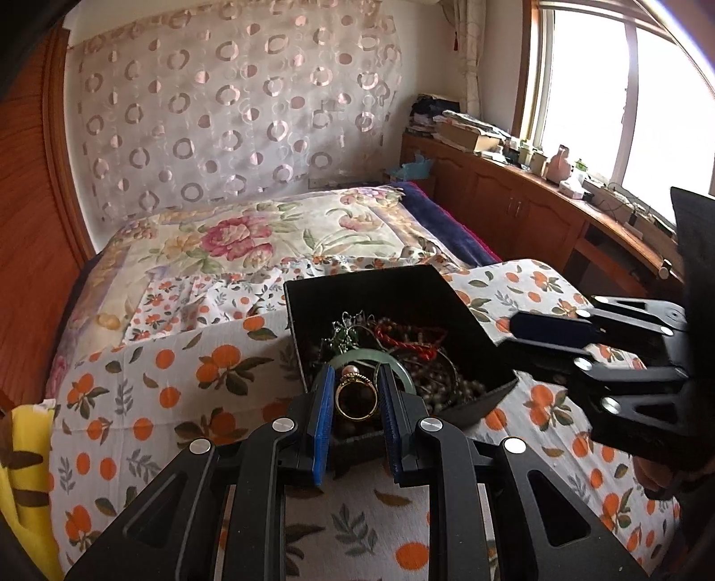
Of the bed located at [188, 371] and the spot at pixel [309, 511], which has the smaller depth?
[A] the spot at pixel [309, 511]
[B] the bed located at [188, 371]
A
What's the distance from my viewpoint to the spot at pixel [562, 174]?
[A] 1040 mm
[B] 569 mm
A
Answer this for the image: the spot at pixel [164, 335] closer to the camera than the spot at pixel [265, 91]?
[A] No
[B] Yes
B
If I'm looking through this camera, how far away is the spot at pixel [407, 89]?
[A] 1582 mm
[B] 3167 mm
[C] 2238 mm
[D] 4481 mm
A
